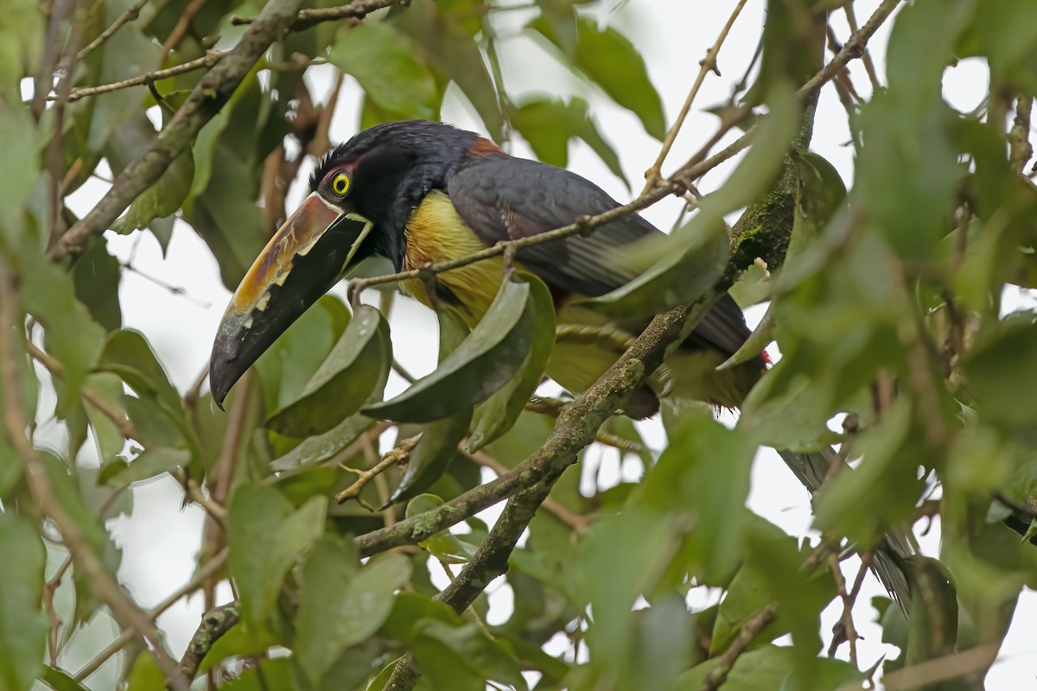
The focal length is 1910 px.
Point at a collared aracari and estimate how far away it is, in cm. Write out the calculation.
Position in the image: (463, 218)
Endpoints: (302, 203), (909, 545)
Apparent size = √((909 - 302)² + (545 - 203)²) = 697 px
True size ≈ 30.0 cm
Depth = focal length × true size / apparent size = 1910 × 30.0 / 697 = 82.2 cm
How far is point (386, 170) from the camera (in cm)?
87.1
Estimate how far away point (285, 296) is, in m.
0.743
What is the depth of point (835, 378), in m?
0.443
